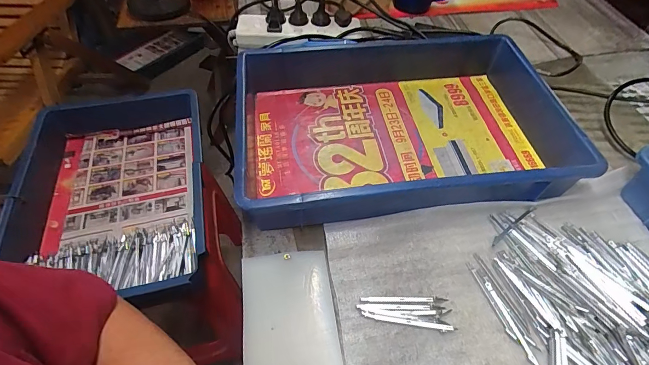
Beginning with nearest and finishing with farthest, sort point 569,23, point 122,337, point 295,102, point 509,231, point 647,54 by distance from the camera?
point 122,337
point 509,231
point 295,102
point 647,54
point 569,23

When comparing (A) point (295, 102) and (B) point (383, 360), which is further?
(A) point (295, 102)

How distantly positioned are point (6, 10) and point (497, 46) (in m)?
1.259

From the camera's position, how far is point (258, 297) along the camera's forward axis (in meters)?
0.373

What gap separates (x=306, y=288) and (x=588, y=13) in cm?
77.6

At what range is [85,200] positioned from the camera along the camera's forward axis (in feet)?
2.087

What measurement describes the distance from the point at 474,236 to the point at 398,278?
112mm

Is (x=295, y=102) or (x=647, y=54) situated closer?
(x=295, y=102)

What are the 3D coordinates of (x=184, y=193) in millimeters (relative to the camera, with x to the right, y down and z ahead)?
(-252, 20, 655)

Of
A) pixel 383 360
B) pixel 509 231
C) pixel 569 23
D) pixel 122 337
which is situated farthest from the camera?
pixel 569 23

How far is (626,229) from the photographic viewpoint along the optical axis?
43.4 cm

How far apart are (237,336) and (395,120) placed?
443 mm

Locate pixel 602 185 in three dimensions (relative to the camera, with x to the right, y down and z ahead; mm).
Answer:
(359, 4, 451)

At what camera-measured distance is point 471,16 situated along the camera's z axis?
728mm

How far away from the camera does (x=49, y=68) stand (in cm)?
101.2

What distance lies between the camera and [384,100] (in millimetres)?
565

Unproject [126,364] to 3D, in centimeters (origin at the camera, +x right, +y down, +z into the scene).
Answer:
(-14.7, 13.5, 26.8)

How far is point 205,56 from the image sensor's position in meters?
1.506

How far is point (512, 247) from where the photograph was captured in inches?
16.27

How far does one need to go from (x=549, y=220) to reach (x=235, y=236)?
0.833 meters

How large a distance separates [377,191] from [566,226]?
9.71 inches

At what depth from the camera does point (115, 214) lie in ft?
2.035

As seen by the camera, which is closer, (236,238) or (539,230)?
(539,230)
